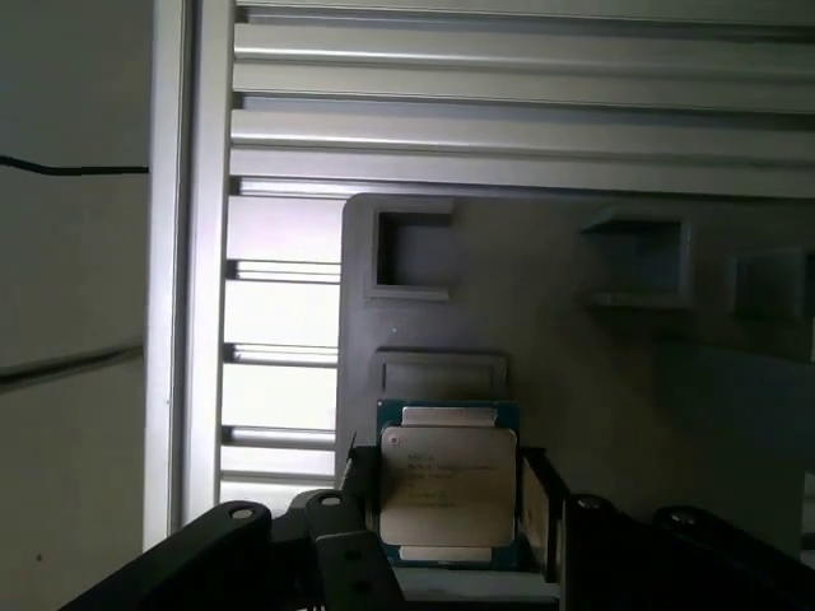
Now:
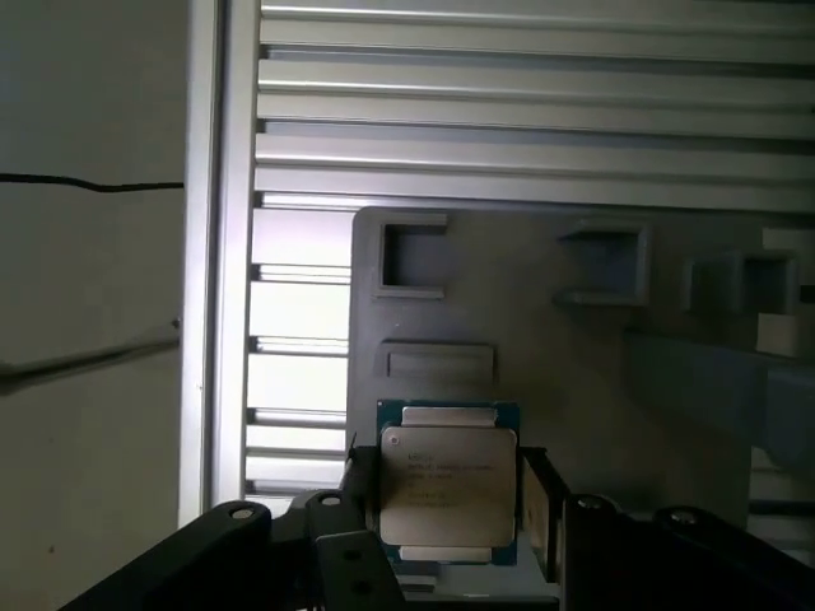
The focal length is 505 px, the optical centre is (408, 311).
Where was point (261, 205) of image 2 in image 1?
[238, 192]
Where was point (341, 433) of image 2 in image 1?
[328, 454]
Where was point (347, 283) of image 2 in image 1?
[336, 282]
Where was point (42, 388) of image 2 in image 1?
[28, 391]
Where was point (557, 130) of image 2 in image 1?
[579, 106]
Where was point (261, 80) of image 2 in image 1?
[238, 47]
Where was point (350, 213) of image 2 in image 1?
[340, 201]
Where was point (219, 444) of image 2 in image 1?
[190, 467]
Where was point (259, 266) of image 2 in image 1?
[235, 263]
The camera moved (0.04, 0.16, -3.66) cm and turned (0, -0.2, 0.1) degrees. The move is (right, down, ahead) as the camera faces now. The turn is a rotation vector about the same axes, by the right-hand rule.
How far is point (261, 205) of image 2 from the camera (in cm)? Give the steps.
Match in image 1: (238, 192)
Lens distortion: small
Corrected for the turn = (238, 192) rotated by (0, 0.2, -0.1) degrees = (240, 192)
Disparity in x = 240 - 261 = -21 px
Pixels from centre = 240 - 408 = -168 px
Depth = (focal length * move right - pixels from centre * move ahead) / disparity = (505 * 0.04 - (-168) * (-3.66)) / (-21) = (20.2 - 614.88) / (-21) = -594.68 / (-21) = 28.3 cm
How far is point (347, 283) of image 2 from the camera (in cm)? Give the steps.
Match in image 1: (336, 282)
Lens distortion: small
Corrected for the turn = (336, 282) rotated by (0, 0.2, -0.1) degrees = (338, 282)
Disparity in x = 338 - 347 = -9 px, too small to triangulate
Depth by eye: about 27.4 cm
